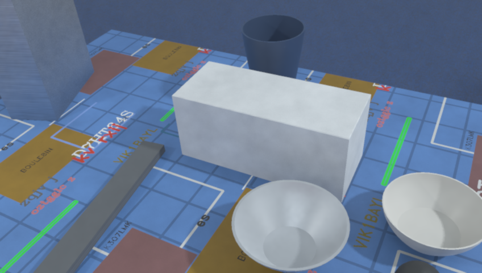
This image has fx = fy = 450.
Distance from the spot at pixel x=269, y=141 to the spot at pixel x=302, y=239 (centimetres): 10.1
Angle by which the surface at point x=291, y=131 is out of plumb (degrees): 0
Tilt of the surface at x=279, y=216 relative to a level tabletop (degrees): 54
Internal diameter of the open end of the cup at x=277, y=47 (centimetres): 7.4
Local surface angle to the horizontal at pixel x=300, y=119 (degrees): 0
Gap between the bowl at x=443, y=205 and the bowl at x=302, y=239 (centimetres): 3.7
